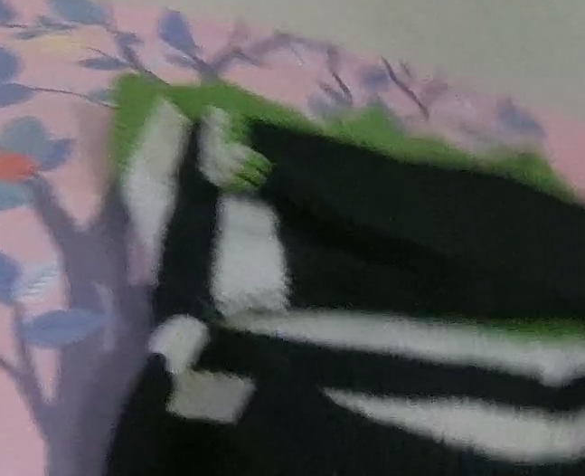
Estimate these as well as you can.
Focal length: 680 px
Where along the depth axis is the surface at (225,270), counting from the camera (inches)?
approximately 9 in
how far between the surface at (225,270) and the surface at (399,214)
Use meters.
approximately 0.09 m
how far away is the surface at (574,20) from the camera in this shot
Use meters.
approximately 0.48 m
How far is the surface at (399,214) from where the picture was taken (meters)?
approximately 0.28 m
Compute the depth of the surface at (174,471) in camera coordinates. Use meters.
approximately 0.16 m
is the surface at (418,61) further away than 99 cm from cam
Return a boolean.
false
